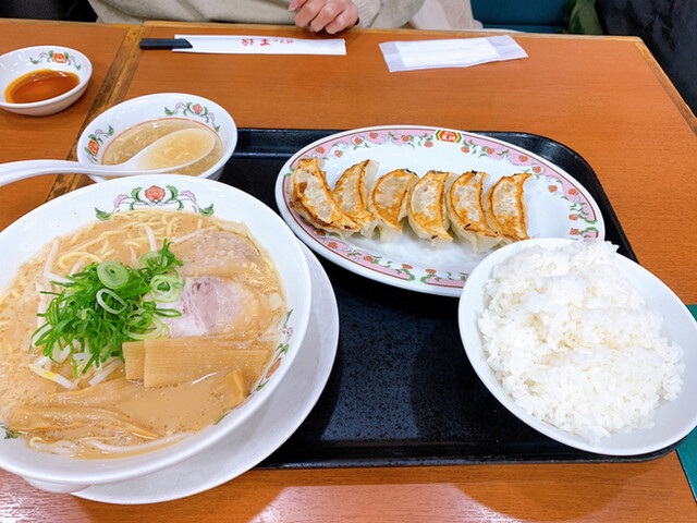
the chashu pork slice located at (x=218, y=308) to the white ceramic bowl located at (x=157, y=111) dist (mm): 239
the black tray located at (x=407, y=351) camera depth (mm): 395
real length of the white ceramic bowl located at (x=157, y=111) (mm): 123
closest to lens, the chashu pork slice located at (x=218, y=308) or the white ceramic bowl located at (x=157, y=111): chashu pork slice
